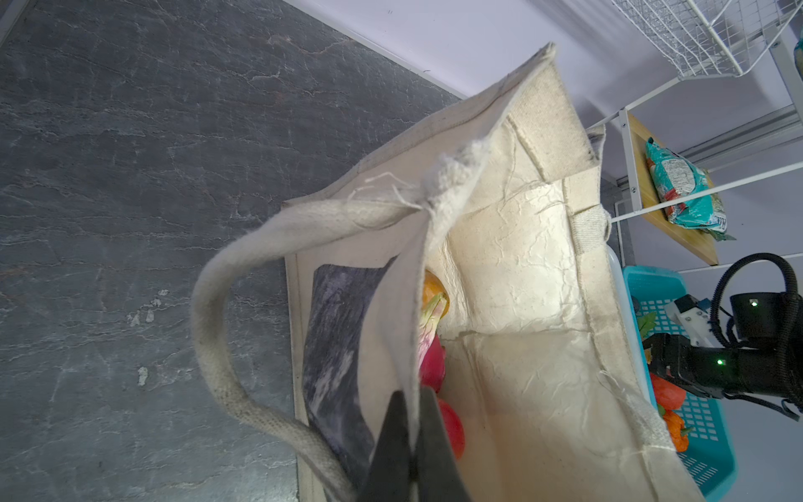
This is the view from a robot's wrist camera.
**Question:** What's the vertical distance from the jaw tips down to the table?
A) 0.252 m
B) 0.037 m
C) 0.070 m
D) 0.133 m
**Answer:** A

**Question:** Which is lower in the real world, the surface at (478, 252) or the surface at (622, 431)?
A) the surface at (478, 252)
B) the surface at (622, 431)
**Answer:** A

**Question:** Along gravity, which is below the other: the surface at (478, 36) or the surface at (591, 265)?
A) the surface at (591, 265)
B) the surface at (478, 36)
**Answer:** B

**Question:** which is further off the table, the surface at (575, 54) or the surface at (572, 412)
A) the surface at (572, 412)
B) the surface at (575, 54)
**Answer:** A

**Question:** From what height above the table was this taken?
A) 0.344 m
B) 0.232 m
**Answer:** A

